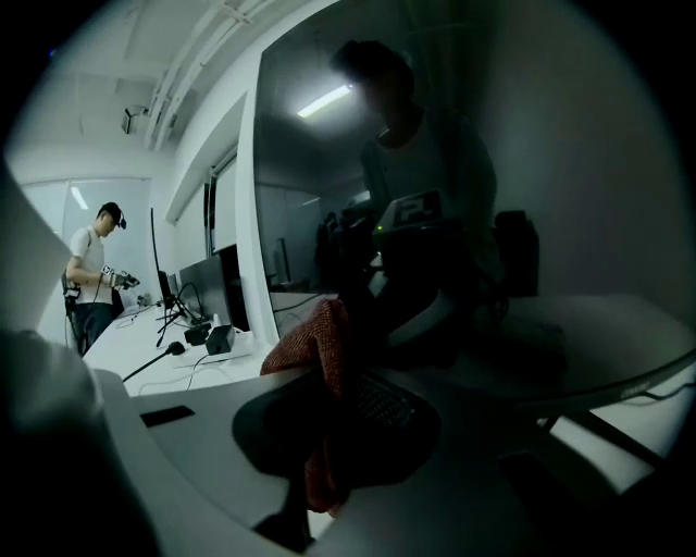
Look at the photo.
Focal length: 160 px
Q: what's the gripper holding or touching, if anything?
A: a rust-red cloth
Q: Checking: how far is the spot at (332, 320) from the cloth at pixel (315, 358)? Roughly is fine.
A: 25 millimetres
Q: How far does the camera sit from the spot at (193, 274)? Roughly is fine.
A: 598 millimetres
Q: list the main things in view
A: monitors, cloth, person, desk, cables, ceiling pipes
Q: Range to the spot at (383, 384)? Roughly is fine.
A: 73 millimetres
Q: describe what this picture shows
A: A fisheye wrist view of a gripper with a reddish cloth up against a large dark, glossy screen, with a person in a white shirt standing by a white desk in the background.
